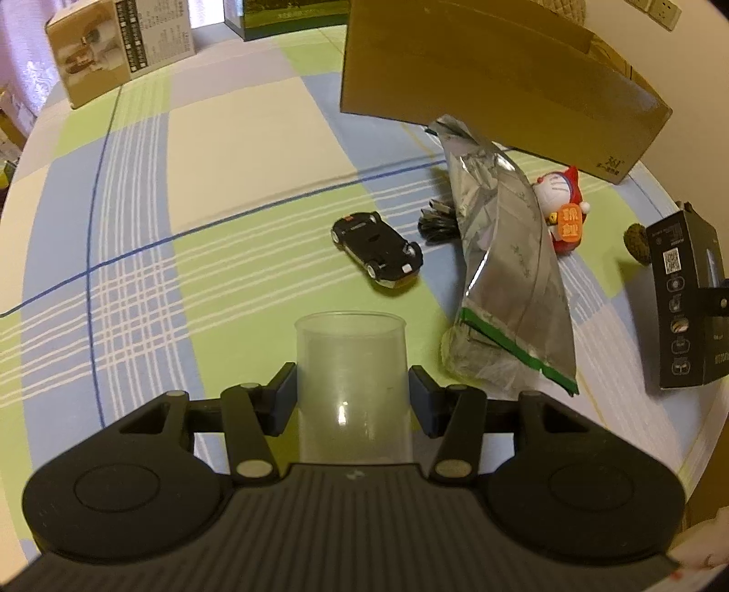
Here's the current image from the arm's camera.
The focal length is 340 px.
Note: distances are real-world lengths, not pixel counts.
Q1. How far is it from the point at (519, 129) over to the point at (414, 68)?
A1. 4.8 inches

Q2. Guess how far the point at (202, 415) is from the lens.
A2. 3.4 inches

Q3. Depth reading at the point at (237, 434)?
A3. 2.9 inches

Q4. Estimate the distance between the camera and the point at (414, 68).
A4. 9.5 inches

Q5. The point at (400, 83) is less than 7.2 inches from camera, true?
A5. No

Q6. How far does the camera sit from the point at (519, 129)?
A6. 11.0 inches

